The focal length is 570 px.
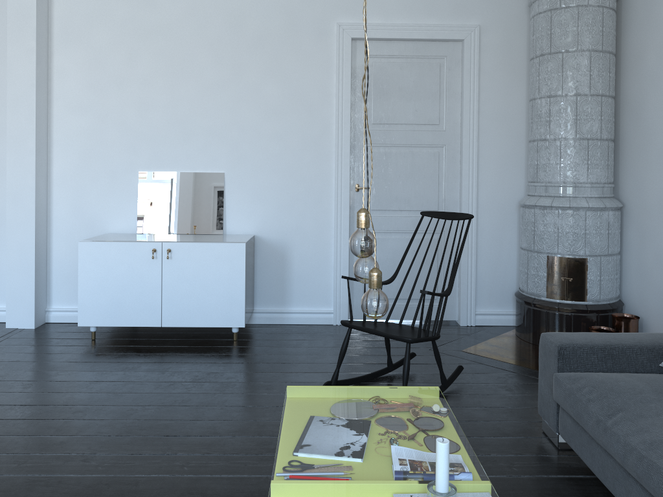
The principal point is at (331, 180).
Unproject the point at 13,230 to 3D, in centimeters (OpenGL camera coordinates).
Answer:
(-248, -39, -445)

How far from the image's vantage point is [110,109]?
4649 millimetres

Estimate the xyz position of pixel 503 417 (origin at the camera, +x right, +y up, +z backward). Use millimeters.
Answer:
(882, -1215, -2926)

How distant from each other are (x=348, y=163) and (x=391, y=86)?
740 millimetres

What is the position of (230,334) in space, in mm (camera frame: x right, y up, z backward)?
(-777, -1179, -4372)

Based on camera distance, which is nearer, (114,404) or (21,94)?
(114,404)

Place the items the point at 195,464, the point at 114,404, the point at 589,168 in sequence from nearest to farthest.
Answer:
the point at 195,464, the point at 114,404, the point at 589,168

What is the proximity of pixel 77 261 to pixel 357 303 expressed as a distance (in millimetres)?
2320

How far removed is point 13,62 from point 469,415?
4.11 metres

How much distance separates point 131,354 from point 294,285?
138 centimetres

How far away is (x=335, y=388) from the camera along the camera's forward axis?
9180 millimetres

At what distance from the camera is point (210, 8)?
4650 millimetres

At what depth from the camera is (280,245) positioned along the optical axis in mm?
4681

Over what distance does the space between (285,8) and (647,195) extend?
305 cm

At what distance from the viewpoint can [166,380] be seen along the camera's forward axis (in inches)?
134

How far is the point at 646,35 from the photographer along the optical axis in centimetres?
393

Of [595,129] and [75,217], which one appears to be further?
[75,217]

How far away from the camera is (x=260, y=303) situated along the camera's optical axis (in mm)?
4684

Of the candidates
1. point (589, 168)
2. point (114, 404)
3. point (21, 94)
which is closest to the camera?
point (114, 404)

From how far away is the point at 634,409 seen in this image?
212 cm

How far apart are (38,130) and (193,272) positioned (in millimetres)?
1726

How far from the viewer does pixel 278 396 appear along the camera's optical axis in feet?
10.4

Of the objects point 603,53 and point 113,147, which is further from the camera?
point 113,147
